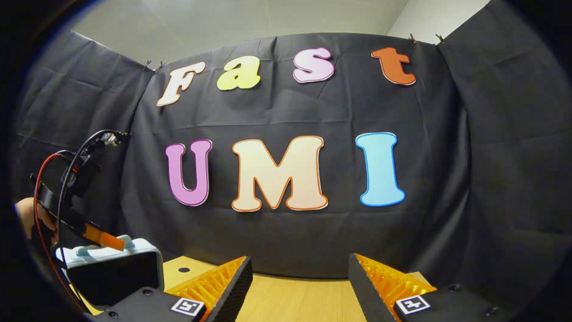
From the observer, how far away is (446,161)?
612mm

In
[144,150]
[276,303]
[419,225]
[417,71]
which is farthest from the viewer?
[144,150]

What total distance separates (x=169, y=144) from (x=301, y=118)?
2.238 ft

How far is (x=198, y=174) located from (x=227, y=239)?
0.335 meters

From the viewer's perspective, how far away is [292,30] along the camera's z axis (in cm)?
194.6

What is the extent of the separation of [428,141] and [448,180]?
0.211 m

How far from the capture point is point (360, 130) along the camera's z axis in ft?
2.407

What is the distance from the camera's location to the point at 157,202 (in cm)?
82.7

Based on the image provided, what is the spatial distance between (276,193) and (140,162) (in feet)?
2.792

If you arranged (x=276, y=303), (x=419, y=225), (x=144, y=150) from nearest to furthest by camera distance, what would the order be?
(x=276, y=303), (x=419, y=225), (x=144, y=150)

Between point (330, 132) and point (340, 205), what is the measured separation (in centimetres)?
32.9

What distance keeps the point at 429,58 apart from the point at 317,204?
1.075m

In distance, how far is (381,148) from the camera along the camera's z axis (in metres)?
0.691

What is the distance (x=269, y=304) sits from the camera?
48.2 centimetres

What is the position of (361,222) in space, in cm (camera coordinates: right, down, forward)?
(27.5, 25.4, 64.3)

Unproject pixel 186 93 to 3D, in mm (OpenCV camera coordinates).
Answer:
(-573, -438, 943)

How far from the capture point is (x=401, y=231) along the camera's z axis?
23.78 inches

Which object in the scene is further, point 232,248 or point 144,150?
point 144,150

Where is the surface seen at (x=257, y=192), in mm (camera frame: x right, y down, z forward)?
(-113, 137, 739)

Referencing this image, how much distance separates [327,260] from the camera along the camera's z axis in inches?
25.50

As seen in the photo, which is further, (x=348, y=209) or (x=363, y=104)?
(x=363, y=104)

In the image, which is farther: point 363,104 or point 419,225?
point 363,104

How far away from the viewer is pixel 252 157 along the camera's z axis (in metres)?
0.774
